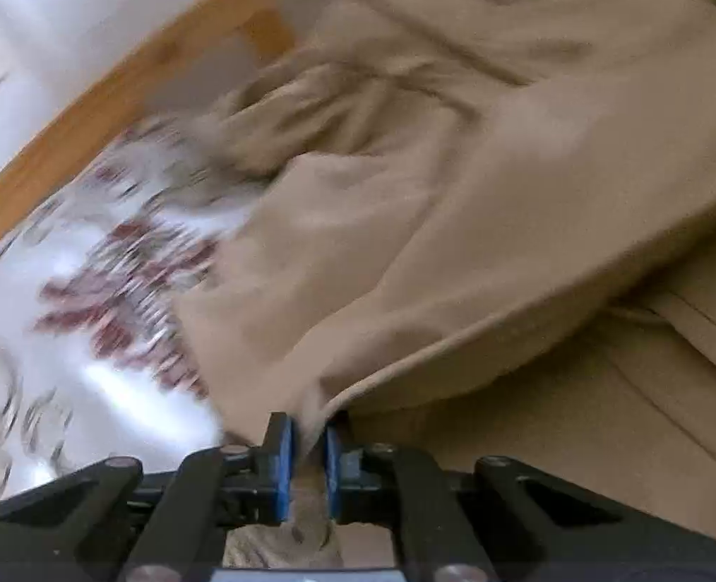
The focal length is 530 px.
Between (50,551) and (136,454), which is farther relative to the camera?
(136,454)

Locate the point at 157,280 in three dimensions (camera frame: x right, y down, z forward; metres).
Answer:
(-0.131, -0.007, 0.325)

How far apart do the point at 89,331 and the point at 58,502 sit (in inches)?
8.91

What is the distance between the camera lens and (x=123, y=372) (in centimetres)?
25.5

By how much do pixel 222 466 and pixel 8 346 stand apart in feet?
0.818

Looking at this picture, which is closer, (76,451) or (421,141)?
(76,451)

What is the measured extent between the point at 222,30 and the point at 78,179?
0.231m

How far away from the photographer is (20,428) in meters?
0.219

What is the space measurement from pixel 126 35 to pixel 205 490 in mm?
609

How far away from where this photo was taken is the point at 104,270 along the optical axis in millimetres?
329

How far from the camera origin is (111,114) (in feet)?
1.604

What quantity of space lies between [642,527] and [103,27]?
656 mm

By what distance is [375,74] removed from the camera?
1.150ft

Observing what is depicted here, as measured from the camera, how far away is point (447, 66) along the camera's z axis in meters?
0.352

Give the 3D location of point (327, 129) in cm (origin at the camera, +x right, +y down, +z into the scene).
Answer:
(-2.1, -11.6, 36.3)

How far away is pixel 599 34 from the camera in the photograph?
0.308 m

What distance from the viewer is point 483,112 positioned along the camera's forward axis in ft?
1.044

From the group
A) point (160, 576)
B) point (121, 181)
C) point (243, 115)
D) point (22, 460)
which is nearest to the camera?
point (160, 576)

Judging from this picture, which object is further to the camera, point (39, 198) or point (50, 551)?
point (39, 198)

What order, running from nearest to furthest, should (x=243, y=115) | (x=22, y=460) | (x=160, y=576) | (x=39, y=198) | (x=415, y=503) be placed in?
(x=160, y=576), (x=415, y=503), (x=22, y=460), (x=243, y=115), (x=39, y=198)

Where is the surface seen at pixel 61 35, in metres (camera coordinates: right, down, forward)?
(-0.338, -0.303, 0.487)

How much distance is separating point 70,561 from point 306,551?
0.126 metres

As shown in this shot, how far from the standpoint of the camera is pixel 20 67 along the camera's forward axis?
475 millimetres
